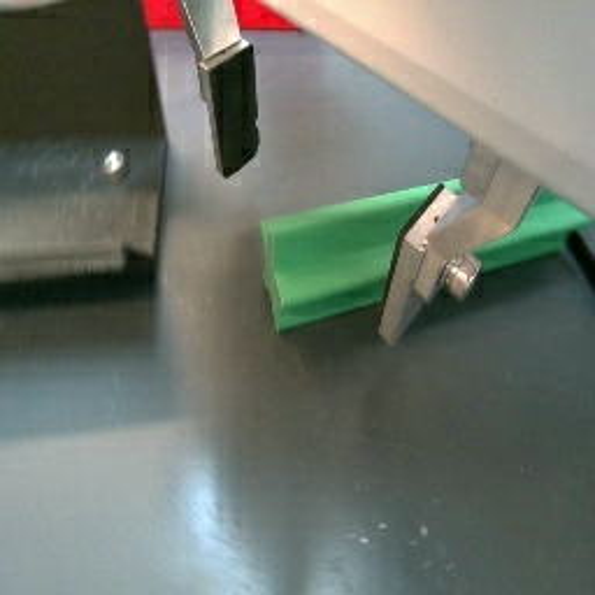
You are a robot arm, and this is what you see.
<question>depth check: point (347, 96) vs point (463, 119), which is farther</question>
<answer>Point (347, 96)</answer>
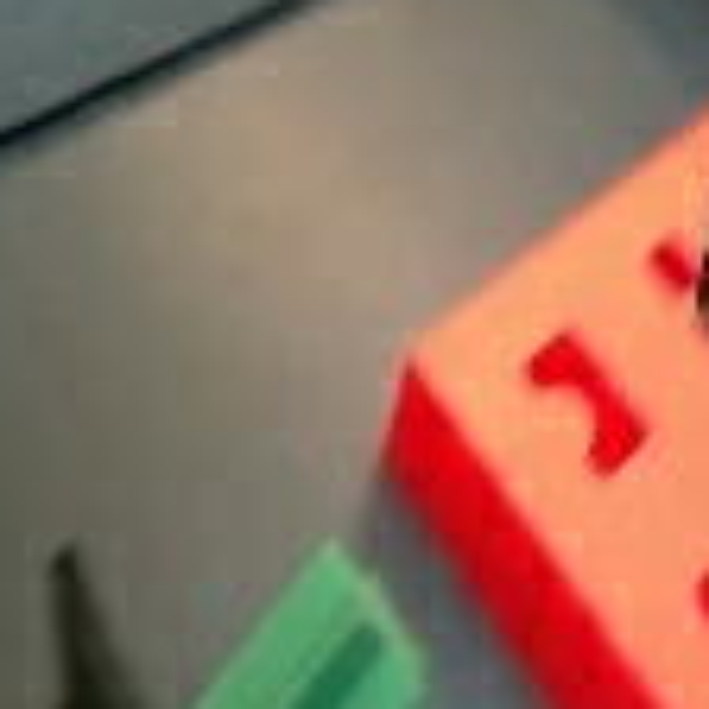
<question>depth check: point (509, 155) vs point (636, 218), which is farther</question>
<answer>Point (509, 155)</answer>
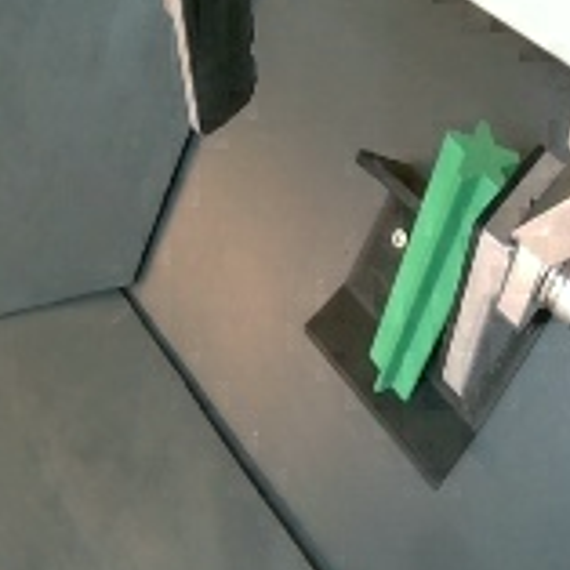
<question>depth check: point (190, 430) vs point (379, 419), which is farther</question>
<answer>Point (190, 430)</answer>
